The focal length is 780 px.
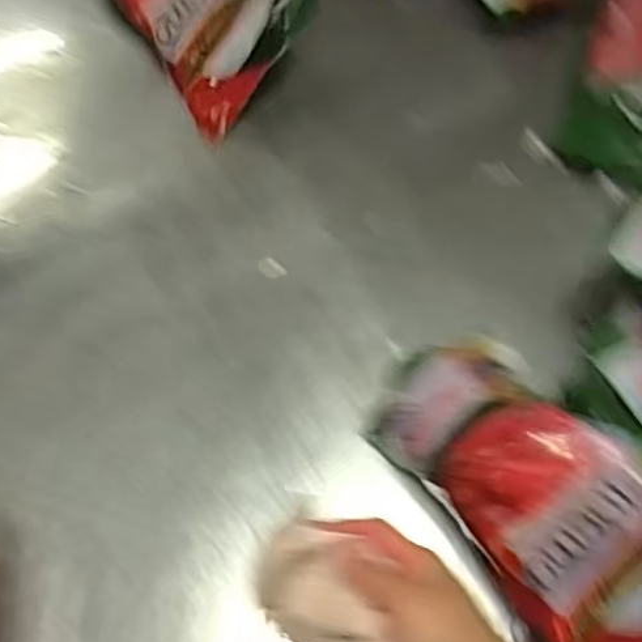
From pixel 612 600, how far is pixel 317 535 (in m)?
0.20

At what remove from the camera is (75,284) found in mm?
700

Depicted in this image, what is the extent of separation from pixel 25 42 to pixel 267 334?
548 mm

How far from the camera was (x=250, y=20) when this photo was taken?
2.440 feet

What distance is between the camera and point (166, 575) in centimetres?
57.5

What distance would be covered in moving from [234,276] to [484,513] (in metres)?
0.30

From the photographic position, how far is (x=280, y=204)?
28.67 inches

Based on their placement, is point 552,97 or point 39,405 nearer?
point 39,405

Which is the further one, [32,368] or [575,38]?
[575,38]

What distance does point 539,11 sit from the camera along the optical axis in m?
0.78

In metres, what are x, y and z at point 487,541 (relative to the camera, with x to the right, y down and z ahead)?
(0.114, 0.152, 0.525)

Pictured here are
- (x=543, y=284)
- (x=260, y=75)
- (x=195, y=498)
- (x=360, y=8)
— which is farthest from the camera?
(x=360, y=8)

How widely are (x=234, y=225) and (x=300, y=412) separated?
192mm

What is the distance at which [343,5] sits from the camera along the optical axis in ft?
2.71

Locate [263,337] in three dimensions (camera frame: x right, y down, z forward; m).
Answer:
(-0.048, 0.016, 0.656)

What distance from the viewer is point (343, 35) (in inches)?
32.06

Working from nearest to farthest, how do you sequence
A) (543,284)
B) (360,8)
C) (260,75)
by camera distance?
(543,284), (260,75), (360,8)

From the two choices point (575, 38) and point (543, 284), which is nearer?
point (543, 284)

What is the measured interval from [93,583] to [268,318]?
0.842 feet

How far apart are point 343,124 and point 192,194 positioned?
15.9 centimetres

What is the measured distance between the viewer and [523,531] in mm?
511

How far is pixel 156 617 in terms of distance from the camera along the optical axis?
1.843ft

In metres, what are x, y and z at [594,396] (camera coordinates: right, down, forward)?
(0.195, 0.055, 0.564)
